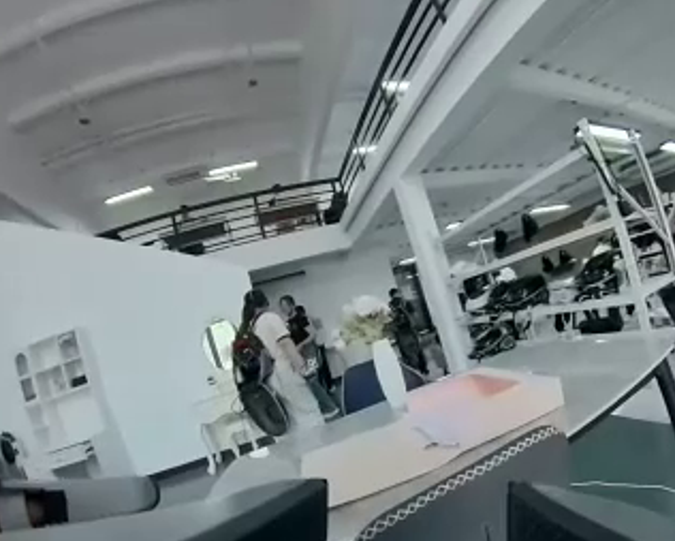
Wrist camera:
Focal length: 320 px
What's the spatial distance between the spot at pixel <174, 366> and the chair at <445, 509>? 3.97 m
The spot at pixel <127, 400> or the chair at <445, 509>, which one's closer? the chair at <445, 509>
Need depth of the spot at pixel <460, 281> from the camera. 3.13 m
I'm wondering how far the spot at pixel <443, 460> is from the spot at pixel <460, 281>. 2.88 m
Which one is less deep in the scene, the spot at pixel <564, 407> or the spot at pixel <174, 366>? the spot at pixel <564, 407>
Give the depth of the spot at pixel <443, 460> relative to the camera. 0.46 m
